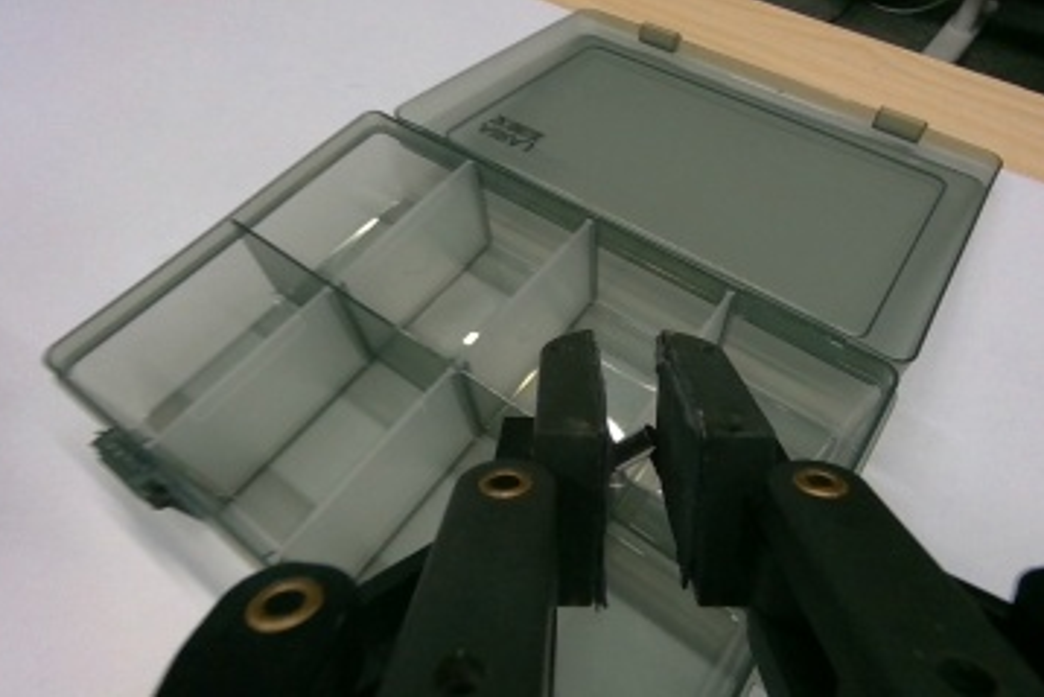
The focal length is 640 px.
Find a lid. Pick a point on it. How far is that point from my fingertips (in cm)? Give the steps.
Where the fingertips would meet: at (623, 382), depth ~ 11.2 cm
Lid: at (809, 193), depth ~ 24.7 cm
Forward = object depth - fingertip depth = 24.7 - 11.2 = 13.5 cm
Right of the fingertips ~ 8.3 cm
Down from the fingertips ~ -6.6 cm
Total distance = sqrt(forward**2 + right**2 + down**2) = sqrt(13.5**2 + 8.3**2 + (-6.6)**2) = 17.2 cm
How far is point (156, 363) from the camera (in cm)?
20.0
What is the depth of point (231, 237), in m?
0.203
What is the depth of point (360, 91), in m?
0.301
